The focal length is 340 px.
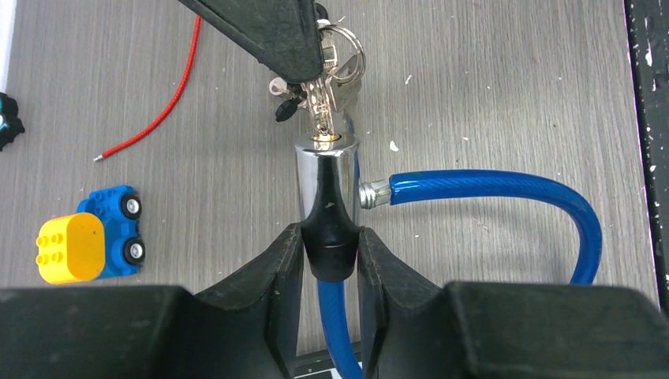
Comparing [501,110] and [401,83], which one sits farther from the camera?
[401,83]

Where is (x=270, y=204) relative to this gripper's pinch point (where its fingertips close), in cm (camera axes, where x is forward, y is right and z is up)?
(18.7, -6.0, 0.5)

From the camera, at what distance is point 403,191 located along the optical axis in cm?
13.8

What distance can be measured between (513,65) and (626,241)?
16.6 cm

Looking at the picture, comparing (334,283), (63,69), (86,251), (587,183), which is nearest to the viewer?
(334,283)

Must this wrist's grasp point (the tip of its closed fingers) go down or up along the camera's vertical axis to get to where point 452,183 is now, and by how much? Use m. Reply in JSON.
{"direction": "up", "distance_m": 0.021}

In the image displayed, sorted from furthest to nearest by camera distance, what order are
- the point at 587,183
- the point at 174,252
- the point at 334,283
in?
1. the point at 174,252
2. the point at 587,183
3. the point at 334,283

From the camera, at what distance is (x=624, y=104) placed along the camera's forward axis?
0.888ft

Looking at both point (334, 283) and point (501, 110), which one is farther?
point (501, 110)

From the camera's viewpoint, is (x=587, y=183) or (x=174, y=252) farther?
(x=174, y=252)

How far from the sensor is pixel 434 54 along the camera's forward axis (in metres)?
0.314

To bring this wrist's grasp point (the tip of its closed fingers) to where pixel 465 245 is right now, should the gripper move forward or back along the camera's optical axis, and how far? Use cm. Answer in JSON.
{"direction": "forward", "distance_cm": 13.8}

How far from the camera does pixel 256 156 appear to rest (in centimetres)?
34.7

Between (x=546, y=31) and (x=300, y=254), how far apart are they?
0.303 meters

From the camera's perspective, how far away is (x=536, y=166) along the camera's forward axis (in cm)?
28.2

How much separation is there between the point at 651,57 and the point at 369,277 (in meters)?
0.329

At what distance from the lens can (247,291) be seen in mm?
77

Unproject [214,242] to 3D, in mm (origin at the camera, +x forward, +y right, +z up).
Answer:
(346, -122, -53)

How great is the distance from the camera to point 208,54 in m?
0.377

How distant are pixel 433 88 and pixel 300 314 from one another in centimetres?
24.1

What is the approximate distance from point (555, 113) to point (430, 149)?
0.346 feet

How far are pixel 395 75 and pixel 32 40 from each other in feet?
1.604

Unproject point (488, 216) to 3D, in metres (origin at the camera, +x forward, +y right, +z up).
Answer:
(0.285, 0.130, -0.022)

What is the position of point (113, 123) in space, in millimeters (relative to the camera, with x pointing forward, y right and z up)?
(400, -262, 79)

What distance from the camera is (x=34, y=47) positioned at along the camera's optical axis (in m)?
0.451

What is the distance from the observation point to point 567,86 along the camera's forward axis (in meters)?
0.283

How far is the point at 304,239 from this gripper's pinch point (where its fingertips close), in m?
0.017
